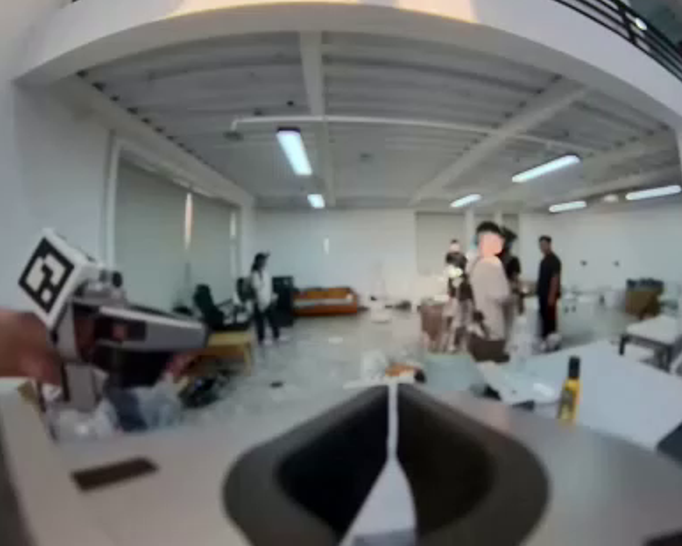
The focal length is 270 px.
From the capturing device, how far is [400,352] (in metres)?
3.852

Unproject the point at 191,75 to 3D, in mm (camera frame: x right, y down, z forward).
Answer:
(-1242, -1506, 1707)

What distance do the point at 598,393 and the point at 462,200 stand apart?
16.094ft

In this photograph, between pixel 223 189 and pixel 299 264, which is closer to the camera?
pixel 223 189

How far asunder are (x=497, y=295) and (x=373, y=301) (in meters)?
3.870

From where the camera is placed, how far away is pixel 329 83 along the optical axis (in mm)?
1938

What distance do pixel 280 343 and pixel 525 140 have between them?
190.76 inches

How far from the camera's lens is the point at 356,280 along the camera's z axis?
552.3 centimetres

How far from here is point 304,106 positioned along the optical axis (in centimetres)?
230.9

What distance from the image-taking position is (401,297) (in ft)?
17.709

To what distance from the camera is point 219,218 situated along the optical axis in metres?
5.226

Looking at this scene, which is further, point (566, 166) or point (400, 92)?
point (566, 166)

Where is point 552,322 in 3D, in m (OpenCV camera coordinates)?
(2.889, 0.746, 2.959)

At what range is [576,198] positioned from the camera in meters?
4.169

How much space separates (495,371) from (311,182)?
505.1 cm

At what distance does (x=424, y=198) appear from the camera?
518.2cm

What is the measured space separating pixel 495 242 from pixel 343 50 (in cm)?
176.8

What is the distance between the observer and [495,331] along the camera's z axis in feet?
5.407

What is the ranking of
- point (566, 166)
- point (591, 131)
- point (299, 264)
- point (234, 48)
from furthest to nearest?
point (299, 264) > point (566, 166) > point (591, 131) > point (234, 48)

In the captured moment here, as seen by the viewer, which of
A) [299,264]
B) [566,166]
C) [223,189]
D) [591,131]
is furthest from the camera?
[299,264]

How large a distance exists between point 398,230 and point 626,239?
501.9 cm

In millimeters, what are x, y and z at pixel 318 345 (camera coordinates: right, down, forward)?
(-385, 1210, 4447)

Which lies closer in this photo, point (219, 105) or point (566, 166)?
point (219, 105)
